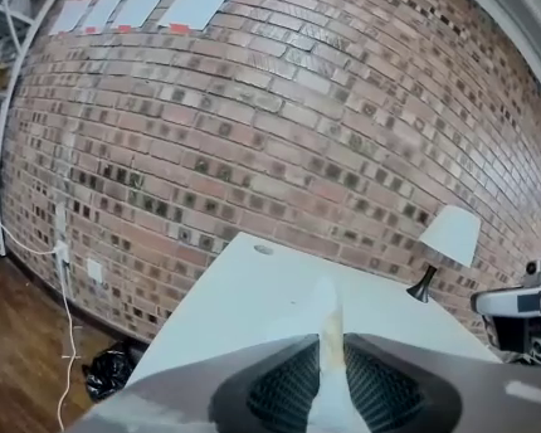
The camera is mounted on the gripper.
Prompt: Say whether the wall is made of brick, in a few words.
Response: Yes, it's brick.

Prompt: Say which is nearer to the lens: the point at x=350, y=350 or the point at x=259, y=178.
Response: point at x=350, y=350

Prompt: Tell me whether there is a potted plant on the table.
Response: No, there is no potted plant on the table.

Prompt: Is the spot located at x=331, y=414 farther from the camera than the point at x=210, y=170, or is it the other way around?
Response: point at x=210, y=170

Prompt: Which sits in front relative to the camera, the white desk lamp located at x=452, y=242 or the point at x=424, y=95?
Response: white desk lamp located at x=452, y=242

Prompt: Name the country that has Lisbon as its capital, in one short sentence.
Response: Lisbon is the capital of Portugal.

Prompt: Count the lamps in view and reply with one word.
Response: One

